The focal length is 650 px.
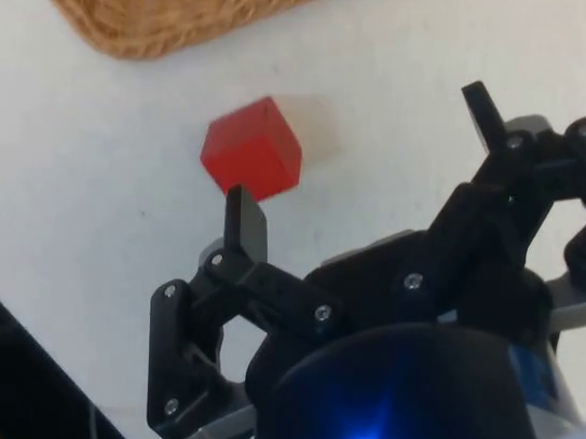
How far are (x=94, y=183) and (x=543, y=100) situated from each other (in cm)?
32.9

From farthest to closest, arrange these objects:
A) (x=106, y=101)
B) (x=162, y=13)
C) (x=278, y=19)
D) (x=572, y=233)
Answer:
(x=572, y=233) > (x=106, y=101) > (x=278, y=19) > (x=162, y=13)

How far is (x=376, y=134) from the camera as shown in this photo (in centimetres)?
46.6

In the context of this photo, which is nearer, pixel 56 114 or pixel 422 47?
pixel 422 47

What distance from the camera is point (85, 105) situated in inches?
18.28

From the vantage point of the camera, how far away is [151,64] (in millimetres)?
441

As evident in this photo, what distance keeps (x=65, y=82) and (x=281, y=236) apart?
0.649 ft

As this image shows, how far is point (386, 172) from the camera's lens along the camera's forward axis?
0.48 m

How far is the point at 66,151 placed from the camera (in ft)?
1.61

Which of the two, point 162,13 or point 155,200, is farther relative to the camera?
point 155,200

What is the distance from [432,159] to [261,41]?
0.15m

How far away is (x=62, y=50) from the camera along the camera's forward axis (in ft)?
1.44

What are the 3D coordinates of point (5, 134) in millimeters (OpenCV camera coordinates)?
(-211, -63, 484)

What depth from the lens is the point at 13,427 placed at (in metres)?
1.29

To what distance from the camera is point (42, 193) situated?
0.52 metres

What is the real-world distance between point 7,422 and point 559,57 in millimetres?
1234

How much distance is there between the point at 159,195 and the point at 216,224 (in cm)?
5.1

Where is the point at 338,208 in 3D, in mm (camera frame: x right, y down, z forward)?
(35, -8, 509)

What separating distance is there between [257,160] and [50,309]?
29.4 cm

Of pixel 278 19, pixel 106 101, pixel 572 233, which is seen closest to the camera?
pixel 278 19

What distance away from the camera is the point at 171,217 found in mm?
524

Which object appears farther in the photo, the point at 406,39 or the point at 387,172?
the point at 387,172

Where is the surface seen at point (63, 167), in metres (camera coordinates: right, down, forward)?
(-0.175, -0.039, 0.500)
